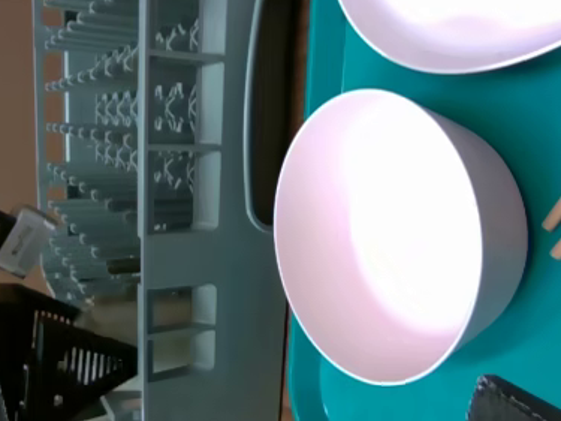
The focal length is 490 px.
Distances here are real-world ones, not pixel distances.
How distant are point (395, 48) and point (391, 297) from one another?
0.388 feet

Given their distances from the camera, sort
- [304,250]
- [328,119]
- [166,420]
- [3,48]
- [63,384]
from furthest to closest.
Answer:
[3,48] > [166,420] > [63,384] > [304,250] > [328,119]

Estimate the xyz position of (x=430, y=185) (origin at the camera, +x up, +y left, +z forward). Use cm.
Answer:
(1.1, -6.7, 22.7)

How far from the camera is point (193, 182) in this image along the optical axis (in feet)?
0.978

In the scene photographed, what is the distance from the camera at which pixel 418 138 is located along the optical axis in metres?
0.220

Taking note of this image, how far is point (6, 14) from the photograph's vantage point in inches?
29.79

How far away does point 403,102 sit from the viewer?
0.186 metres

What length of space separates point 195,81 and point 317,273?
0.443 ft

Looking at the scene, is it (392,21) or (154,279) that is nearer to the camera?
(392,21)

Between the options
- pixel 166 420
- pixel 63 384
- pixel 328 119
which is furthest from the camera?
pixel 166 420

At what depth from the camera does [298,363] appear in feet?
1.002

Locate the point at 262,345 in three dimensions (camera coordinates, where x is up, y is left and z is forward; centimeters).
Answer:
(-9.3, 1.3, 33.5)

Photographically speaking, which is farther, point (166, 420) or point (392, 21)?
point (166, 420)

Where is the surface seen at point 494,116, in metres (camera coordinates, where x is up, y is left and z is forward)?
(0.038, -0.086, 0.205)

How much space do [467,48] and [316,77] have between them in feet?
0.308

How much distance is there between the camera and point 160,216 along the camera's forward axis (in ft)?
0.940

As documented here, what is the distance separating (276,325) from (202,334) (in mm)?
53

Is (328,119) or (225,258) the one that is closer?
(328,119)

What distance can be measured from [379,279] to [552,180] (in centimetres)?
9.5

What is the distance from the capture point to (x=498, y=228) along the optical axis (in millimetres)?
168

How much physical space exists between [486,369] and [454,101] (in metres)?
0.115

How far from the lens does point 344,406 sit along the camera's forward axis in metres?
0.287

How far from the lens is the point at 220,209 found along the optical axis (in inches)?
11.80
